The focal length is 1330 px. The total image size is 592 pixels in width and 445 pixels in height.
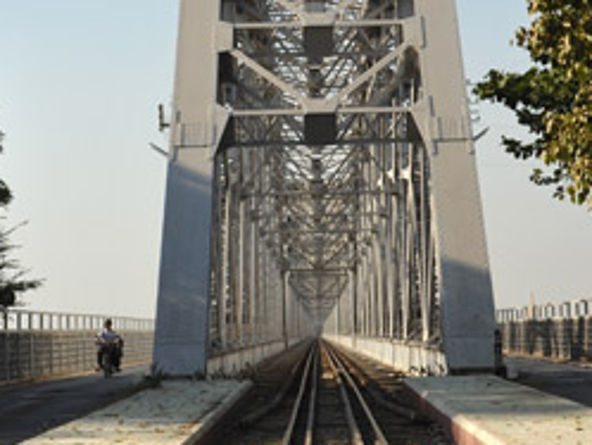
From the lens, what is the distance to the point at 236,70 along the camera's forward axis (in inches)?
1359

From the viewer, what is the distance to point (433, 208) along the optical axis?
28.6 metres

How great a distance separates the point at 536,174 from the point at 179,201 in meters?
7.73

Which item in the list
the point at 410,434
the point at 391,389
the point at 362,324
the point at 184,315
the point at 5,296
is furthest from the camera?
the point at 362,324

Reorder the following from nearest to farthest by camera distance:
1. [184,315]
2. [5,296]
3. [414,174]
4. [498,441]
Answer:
1. [498,441]
2. [184,315]
3. [414,174]
4. [5,296]

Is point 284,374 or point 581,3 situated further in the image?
point 284,374

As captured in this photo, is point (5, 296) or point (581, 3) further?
point (5, 296)

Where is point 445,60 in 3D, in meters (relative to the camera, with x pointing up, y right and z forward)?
(3.77, 3.50, 30.89)

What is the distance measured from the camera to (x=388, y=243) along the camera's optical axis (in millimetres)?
51316

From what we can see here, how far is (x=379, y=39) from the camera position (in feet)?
122

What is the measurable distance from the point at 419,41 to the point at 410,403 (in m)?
9.13

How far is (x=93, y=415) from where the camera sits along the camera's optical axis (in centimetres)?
1976

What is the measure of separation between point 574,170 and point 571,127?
0.45m

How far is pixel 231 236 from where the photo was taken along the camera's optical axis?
135ft

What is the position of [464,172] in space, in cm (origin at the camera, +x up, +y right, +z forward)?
(109, 367, 2884)

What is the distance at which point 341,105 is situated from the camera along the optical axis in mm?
32663

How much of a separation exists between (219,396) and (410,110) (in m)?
9.60

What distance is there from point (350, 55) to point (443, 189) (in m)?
8.88

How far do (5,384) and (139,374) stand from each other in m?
4.87

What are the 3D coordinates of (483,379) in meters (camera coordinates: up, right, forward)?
(-2.97, 3.57, 25.38)

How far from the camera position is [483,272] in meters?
27.4

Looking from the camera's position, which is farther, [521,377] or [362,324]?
[362,324]

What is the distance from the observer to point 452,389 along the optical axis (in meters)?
23.1
